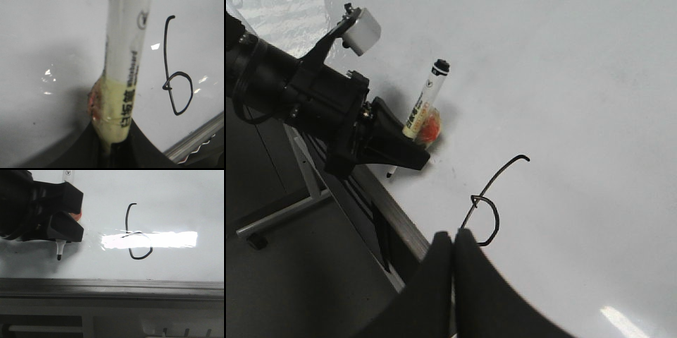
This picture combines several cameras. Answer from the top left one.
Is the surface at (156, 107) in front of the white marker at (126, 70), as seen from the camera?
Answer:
no
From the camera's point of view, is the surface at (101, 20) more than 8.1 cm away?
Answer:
yes
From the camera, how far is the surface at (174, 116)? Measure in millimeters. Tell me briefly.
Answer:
The surface at (174, 116) appears at a camera distance of 171 mm.
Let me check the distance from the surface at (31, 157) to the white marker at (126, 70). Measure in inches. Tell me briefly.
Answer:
The 3D distance between the surface at (31, 157) and the white marker at (126, 70) comes to 3.2 in.
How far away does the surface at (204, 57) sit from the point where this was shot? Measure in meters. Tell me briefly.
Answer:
The surface at (204, 57) sits 0.186 m from the camera.
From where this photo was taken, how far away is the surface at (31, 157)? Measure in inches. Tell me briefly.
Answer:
Seen from the camera, the surface at (31, 157) lies at a depth of 4.2 in.
